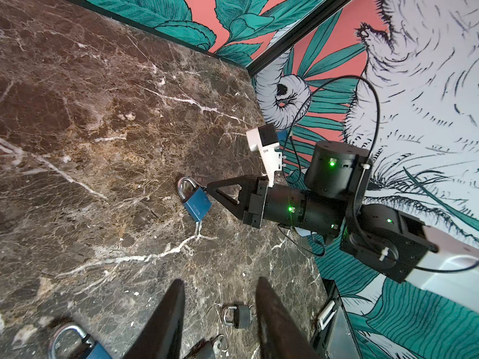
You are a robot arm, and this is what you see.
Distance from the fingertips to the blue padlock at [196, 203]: 9.7 inches.
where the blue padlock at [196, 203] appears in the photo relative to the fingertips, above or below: Above.
